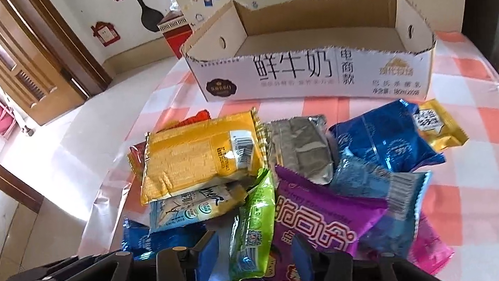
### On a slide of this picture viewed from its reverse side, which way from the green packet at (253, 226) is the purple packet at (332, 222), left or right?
left

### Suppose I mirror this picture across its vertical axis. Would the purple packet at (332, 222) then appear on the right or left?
left

